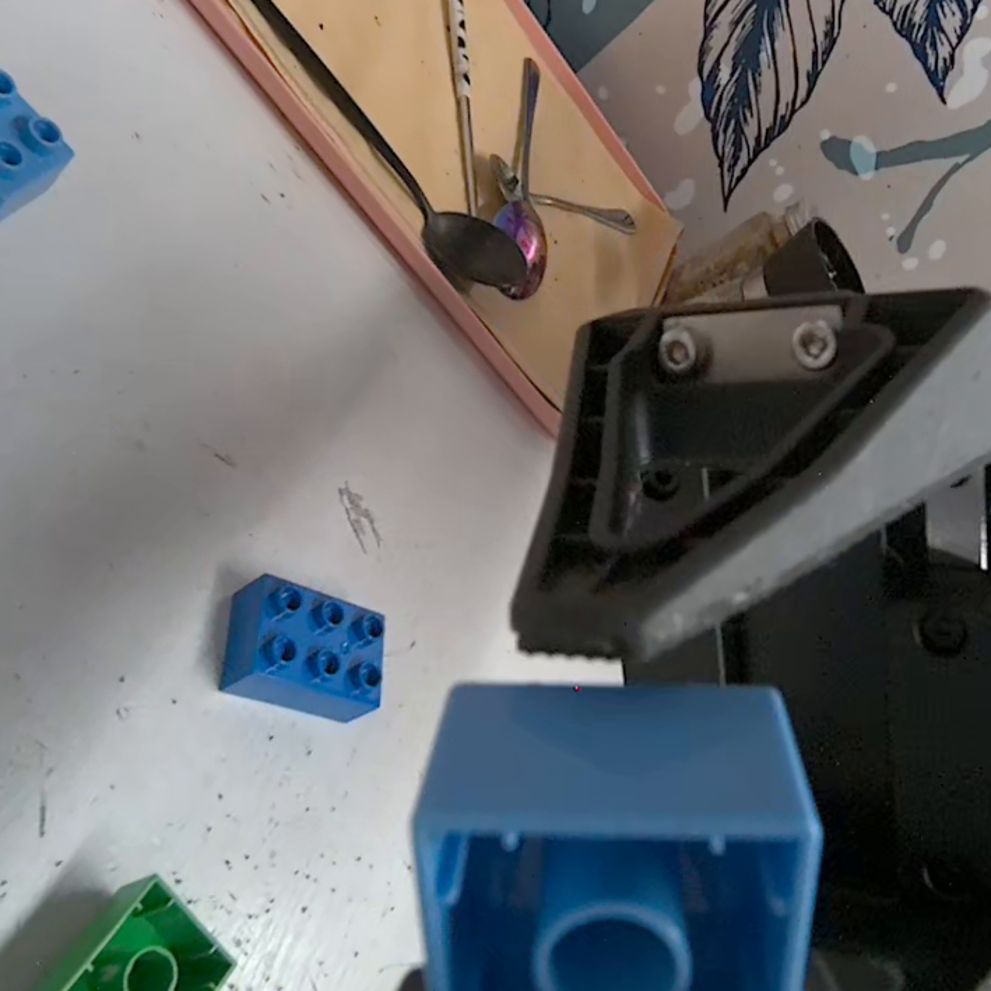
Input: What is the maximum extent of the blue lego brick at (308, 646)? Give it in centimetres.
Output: approximately 5.0 cm
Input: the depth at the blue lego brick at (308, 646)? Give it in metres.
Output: approximately 0.301 m
